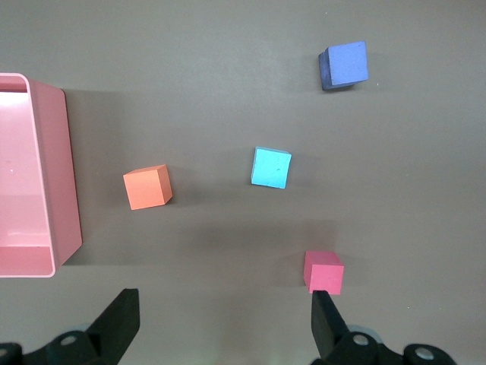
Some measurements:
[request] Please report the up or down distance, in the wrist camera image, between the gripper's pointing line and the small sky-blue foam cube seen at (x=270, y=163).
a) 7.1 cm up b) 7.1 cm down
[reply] a
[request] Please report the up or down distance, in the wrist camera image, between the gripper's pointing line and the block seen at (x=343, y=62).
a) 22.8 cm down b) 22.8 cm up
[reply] b
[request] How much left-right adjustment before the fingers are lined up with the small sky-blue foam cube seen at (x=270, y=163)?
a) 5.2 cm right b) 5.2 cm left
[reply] a
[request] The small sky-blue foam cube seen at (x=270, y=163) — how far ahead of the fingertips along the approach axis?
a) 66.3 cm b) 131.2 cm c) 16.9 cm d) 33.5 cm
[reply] d
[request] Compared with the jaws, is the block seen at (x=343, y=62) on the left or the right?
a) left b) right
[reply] b
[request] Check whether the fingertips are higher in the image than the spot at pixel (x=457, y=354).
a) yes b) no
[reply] a
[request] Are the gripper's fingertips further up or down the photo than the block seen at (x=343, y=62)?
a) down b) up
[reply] a
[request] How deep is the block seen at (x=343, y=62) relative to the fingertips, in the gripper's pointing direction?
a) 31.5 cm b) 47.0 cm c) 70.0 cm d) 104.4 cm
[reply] a
